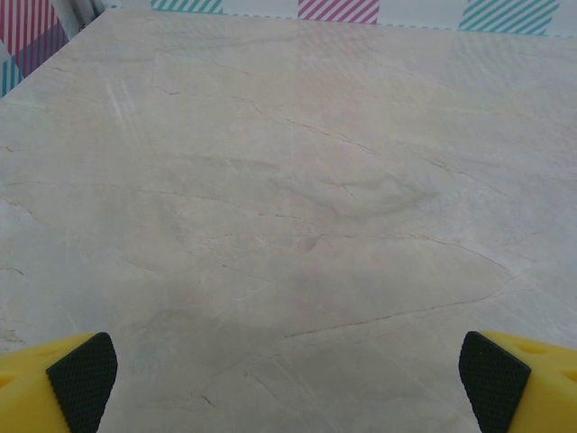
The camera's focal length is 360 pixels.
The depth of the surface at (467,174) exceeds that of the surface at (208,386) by 7.9 cm.
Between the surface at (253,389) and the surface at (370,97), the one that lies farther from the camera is the surface at (370,97).
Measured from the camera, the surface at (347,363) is 15.0 cm away.
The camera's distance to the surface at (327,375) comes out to 14.7 cm.
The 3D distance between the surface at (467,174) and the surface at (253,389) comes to 18.0 cm.
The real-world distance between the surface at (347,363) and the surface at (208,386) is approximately 5.9 cm.
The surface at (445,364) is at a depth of 15.0 cm.
